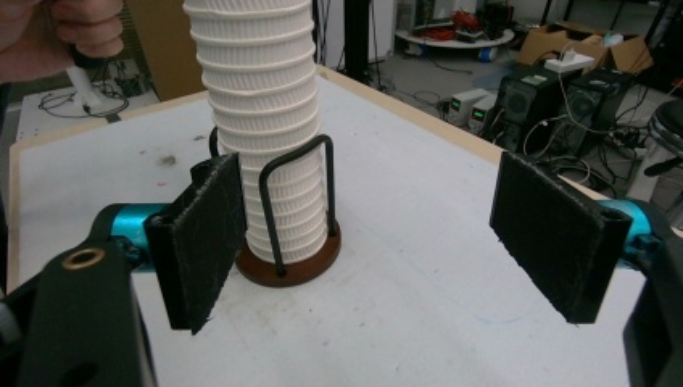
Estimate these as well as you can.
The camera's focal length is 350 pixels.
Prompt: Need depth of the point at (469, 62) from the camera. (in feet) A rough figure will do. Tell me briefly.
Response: Roughly 9 feet.

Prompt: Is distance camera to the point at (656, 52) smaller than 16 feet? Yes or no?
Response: Yes

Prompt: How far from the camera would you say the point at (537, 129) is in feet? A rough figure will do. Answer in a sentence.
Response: The camera is 5 feet from the point at (537, 129).

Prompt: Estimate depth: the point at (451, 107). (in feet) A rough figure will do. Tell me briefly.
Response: 6 feet from the camera.

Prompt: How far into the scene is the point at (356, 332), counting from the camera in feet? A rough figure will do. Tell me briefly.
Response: 1 foot from the camera.

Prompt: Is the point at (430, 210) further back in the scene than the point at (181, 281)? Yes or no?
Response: Yes

